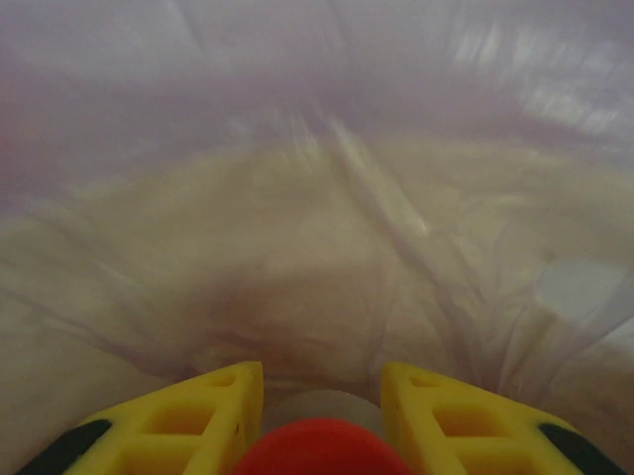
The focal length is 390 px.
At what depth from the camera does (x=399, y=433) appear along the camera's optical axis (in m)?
0.074

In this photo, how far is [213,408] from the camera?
2.95 inches

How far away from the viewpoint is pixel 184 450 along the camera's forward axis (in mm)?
61

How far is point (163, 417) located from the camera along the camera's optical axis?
0.239 ft

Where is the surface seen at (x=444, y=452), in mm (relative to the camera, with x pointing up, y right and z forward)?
(-32, 19, 58)

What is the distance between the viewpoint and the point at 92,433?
0.063 metres

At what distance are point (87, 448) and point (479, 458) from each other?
0.060 m

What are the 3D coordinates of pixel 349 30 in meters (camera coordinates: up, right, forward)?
(0.095, 0.015, 0.177)

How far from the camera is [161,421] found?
2.86 inches

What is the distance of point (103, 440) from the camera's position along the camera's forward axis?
0.062 metres

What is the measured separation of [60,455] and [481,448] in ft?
0.207

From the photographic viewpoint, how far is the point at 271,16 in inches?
6.92

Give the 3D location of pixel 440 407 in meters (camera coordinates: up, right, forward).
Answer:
(-0.032, 0.023, 0.073)

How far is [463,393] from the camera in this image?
0.077 m
